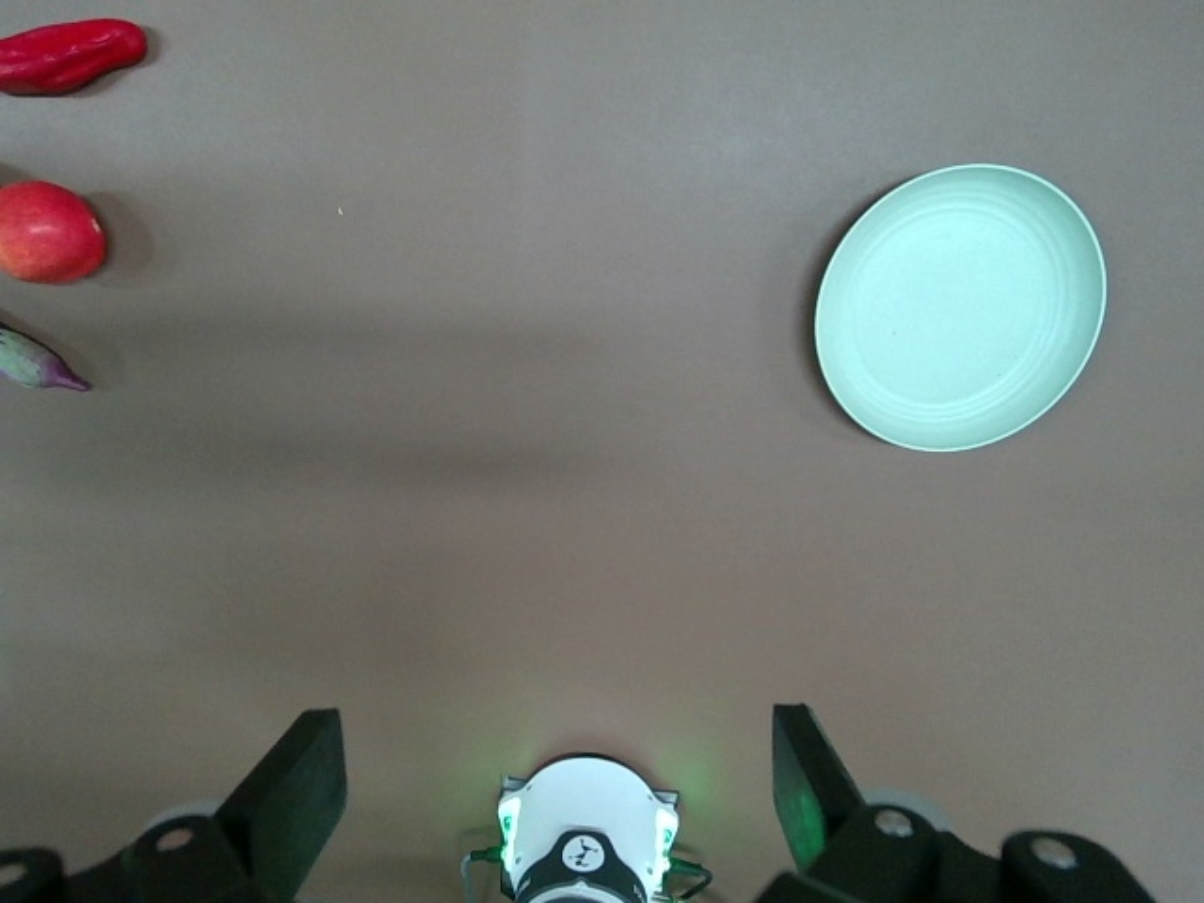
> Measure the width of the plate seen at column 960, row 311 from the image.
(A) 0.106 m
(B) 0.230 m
B
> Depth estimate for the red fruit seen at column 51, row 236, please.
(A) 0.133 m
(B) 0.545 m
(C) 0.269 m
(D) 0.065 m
B
